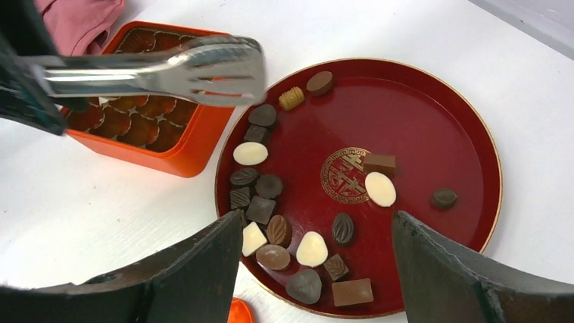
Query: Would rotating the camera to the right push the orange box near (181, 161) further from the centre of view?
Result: Yes
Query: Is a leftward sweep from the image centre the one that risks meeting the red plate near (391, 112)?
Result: No
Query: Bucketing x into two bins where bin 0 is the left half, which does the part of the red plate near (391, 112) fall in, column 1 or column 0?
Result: Column 1
